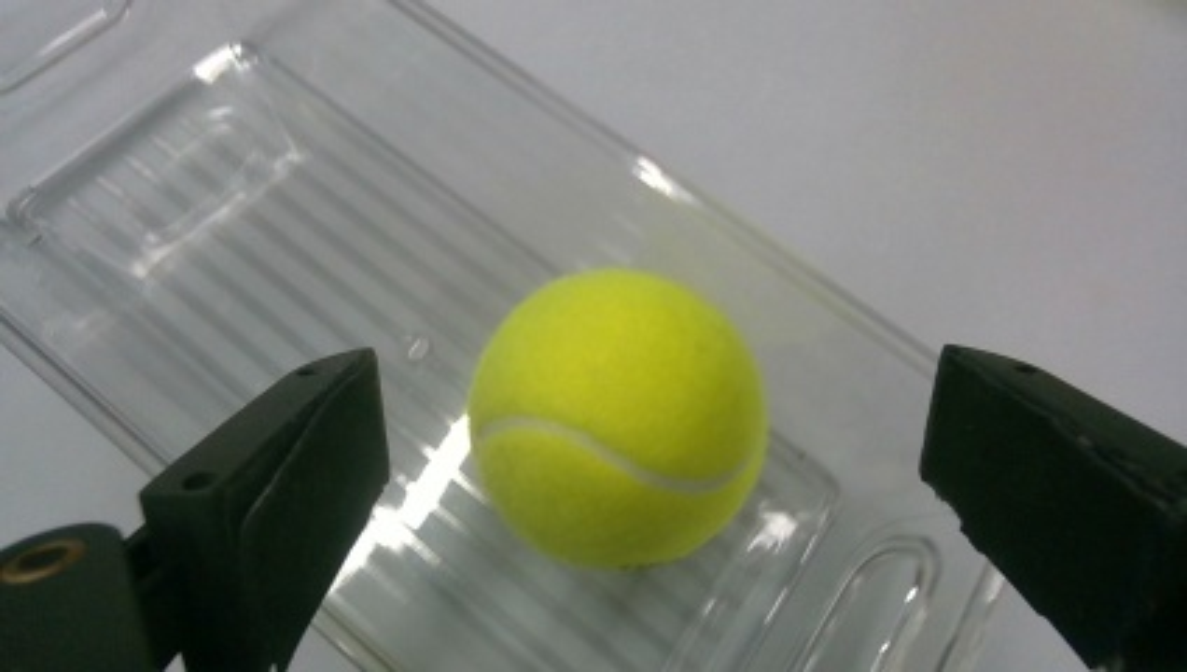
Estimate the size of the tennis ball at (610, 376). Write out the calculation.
True span ≈ 5.9 cm
Opposite edges: (596, 273), (638, 565)
Apparent span = sqrt((638 - 596)^2 + (565 - 273)^2) = 295 px
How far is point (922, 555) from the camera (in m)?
0.176
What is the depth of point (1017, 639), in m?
0.171
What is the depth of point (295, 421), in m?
0.072
